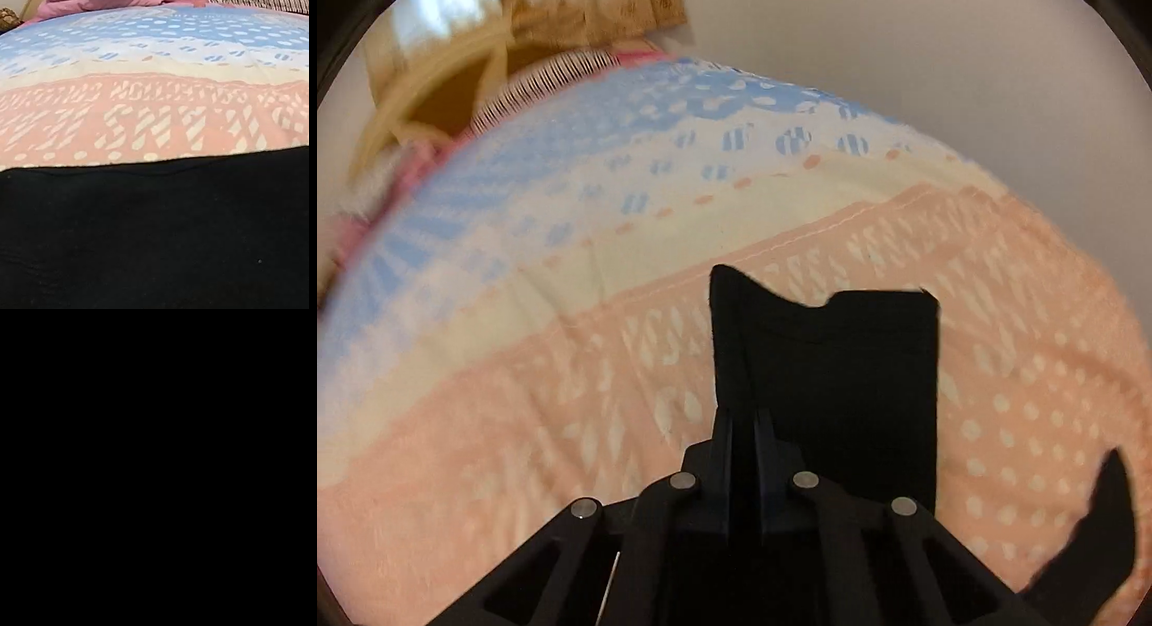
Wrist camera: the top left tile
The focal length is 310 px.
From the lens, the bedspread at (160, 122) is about 249 mm away.
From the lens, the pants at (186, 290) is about 96 mm away.
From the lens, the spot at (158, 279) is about 100 mm away.
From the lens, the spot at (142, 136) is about 230 mm away.
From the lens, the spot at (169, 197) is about 133 mm away.
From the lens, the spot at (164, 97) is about 293 mm away.
